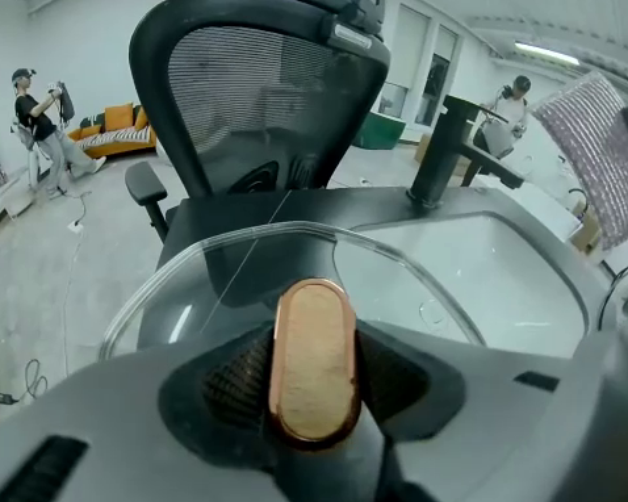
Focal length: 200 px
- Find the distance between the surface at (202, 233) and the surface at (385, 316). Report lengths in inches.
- 8.5 inches
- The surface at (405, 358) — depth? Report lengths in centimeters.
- 7.2 centimeters
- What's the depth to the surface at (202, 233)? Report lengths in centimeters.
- 21.5 centimeters
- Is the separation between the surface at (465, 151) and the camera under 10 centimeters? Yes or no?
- no
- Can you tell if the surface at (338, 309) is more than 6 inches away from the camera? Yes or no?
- no
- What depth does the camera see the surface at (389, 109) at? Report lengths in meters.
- 3.117 meters
